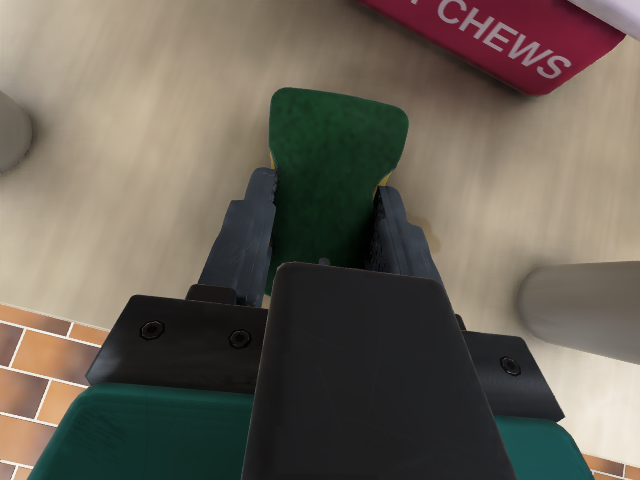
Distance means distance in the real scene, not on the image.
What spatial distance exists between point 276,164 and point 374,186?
0.046 metres

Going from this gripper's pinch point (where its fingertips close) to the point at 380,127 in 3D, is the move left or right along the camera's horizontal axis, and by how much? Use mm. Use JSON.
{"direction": "right", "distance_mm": 26}

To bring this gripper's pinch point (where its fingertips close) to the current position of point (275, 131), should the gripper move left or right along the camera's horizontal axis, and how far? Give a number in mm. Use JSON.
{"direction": "left", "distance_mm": 21}

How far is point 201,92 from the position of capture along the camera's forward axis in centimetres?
17.3

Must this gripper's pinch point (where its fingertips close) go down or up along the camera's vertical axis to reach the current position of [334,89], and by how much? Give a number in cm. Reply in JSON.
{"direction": "up", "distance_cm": 6.7}

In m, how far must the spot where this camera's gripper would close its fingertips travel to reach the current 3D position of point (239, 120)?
0.067

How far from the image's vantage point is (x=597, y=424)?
0.585 ft

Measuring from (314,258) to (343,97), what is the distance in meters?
0.075

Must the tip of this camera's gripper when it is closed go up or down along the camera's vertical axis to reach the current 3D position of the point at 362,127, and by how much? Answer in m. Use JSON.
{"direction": "up", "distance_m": 0.033}

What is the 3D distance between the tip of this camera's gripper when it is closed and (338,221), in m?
0.021

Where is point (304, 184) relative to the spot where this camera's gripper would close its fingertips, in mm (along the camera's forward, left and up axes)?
(-16, 8, 6)

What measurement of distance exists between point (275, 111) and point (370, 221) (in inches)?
2.57

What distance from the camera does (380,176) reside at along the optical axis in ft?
0.481

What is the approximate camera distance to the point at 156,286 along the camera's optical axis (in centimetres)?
15.8

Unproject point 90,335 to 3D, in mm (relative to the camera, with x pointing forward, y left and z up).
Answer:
(824, 590, -246)

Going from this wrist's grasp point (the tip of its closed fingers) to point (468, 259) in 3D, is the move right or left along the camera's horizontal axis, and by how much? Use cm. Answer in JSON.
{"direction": "right", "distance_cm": 8.2}

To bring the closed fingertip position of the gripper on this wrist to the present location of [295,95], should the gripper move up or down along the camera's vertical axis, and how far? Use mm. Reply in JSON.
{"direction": "up", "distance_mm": 47}

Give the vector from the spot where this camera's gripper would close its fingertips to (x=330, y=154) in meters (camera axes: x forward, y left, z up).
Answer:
(-0.013, -0.003, 0.020)

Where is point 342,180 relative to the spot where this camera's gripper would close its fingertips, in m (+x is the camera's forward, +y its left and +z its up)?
(-0.014, -0.008, 0.008)

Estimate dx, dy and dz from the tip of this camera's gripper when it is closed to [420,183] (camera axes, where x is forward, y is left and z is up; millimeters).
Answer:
(25, -56, 13)
